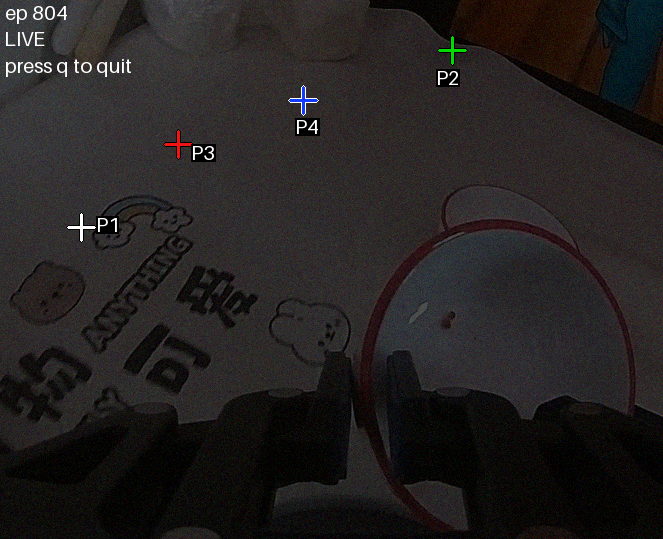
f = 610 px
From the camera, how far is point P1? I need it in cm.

About 31.6 cm.

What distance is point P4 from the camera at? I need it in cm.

About 45.8 cm.

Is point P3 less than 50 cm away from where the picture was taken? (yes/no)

Yes.

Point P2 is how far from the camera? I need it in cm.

About 58.7 cm.

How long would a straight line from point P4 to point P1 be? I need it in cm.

About 21.3 cm.

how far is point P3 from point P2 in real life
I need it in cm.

About 33.2 cm.

